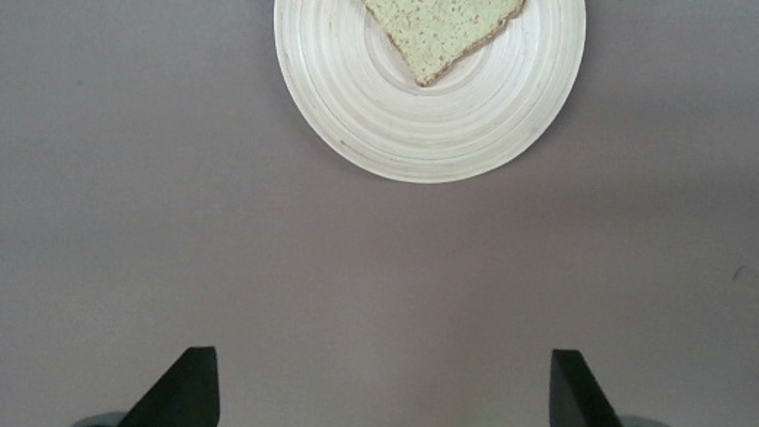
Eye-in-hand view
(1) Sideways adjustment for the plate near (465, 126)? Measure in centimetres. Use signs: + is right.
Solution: 5.6
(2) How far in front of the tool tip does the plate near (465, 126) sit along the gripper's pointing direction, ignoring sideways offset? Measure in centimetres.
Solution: 42.4
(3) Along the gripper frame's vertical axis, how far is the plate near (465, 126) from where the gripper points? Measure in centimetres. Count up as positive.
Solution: 7.0
